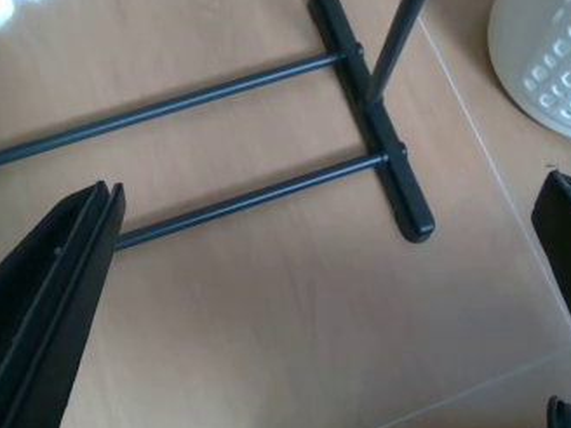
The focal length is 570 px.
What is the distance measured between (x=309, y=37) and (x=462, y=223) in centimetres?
34.0

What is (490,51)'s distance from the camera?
806mm

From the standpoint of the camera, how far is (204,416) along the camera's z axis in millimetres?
680

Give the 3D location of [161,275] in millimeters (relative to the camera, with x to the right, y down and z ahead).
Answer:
(-159, 78, 721)

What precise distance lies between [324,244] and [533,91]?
1.108 feet

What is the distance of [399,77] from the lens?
0.809m

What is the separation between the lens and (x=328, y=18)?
0.806 metres

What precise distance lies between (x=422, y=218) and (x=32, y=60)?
573 millimetres

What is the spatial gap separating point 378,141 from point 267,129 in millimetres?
151

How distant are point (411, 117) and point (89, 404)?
0.561 meters

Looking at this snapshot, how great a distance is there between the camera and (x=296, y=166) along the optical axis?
0.767 meters

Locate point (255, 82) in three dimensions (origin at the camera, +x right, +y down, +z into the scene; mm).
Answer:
(-42, -180, 780)

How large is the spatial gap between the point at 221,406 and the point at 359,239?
0.271 metres

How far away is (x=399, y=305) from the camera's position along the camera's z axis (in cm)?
72.5

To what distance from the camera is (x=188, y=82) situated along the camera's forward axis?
0.791 m

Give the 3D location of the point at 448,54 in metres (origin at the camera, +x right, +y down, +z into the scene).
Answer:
(0.234, -0.230, 0.821)

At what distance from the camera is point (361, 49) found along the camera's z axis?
0.793 m

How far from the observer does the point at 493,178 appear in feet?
2.541
